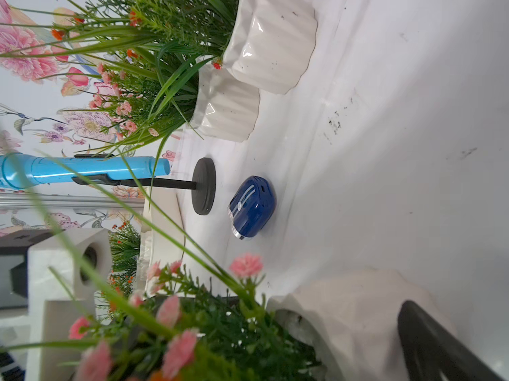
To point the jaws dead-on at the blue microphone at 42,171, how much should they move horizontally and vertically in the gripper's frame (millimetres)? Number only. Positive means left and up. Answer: [328, -25]
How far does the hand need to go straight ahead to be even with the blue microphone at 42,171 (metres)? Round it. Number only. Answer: 0.22
